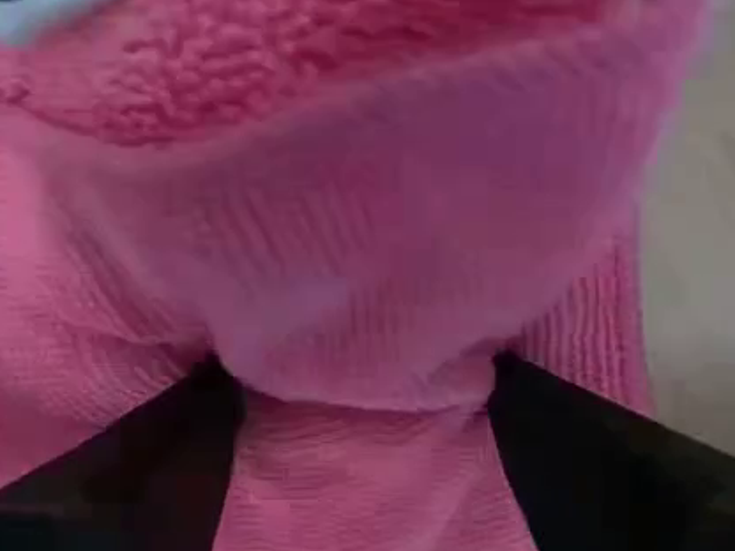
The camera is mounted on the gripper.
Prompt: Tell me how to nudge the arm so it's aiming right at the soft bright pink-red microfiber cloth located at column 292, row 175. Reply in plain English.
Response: Just 0.5 inches to the left and 1.6 inches up.

